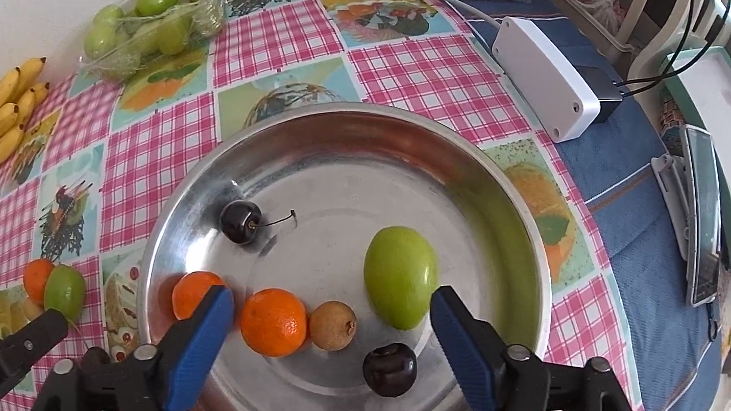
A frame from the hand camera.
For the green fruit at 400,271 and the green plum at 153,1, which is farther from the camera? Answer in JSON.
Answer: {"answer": "green plum"}
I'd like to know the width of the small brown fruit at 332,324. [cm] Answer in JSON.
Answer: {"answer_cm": 2.4}
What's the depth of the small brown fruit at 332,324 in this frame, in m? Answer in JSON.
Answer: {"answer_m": 0.150}
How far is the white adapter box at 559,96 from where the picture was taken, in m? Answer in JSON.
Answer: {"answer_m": 0.183}
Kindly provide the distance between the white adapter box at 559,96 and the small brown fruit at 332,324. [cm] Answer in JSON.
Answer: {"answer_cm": 22.9}
